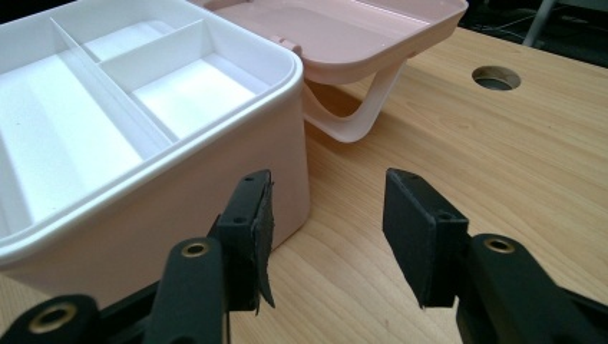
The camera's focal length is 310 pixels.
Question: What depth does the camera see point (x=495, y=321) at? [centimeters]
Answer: 5.4 centimetres

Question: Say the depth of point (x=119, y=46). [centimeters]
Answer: 24.5 centimetres

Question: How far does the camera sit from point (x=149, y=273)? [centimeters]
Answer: 14.9 centimetres

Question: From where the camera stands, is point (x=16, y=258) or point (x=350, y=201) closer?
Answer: point (x=16, y=258)

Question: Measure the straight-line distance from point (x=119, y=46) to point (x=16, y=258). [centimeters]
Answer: 19.8 centimetres

